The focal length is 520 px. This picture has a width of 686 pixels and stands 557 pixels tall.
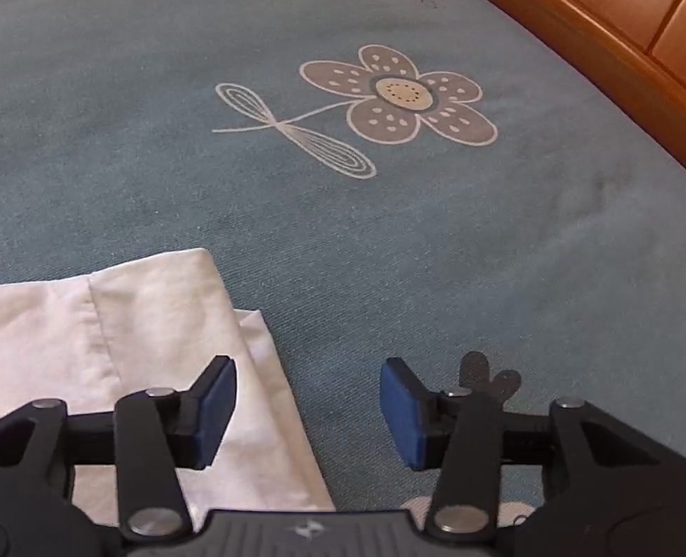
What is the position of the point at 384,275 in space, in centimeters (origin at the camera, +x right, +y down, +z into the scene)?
(2.3, -0.2, 28.2)

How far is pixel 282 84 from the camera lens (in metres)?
0.369

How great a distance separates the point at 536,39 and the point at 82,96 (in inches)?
21.13

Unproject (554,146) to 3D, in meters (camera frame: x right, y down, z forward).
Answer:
(0.187, -0.113, 0.419)

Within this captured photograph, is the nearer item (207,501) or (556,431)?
(556,431)

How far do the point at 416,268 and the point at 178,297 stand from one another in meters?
0.136

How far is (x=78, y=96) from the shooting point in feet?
0.989

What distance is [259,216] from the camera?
28.2 centimetres

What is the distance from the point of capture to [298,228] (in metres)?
0.285

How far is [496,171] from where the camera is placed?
1.209 ft

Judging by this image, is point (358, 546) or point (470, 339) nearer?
point (358, 546)

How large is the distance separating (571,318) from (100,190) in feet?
0.940

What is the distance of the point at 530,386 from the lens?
0.263m

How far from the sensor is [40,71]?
304mm

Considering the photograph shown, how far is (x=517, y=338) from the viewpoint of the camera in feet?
0.918

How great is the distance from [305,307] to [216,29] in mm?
275

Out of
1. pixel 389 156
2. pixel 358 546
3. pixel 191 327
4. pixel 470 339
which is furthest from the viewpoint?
pixel 389 156
